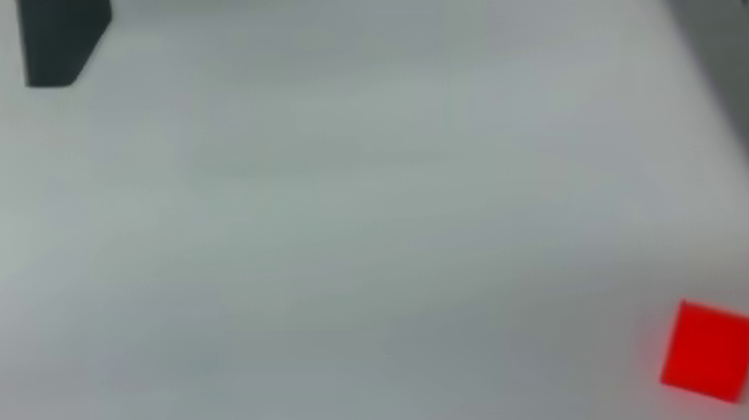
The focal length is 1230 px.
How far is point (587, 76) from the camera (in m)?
0.313
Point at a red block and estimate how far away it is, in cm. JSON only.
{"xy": [711, 350], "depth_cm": 25.2}
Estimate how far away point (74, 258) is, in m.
0.292
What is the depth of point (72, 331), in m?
0.280
